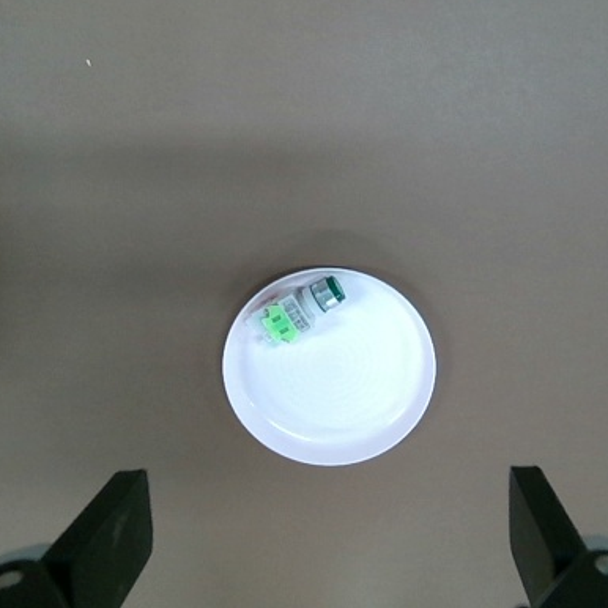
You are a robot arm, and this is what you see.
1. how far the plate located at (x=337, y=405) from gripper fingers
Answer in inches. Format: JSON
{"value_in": 15.6}
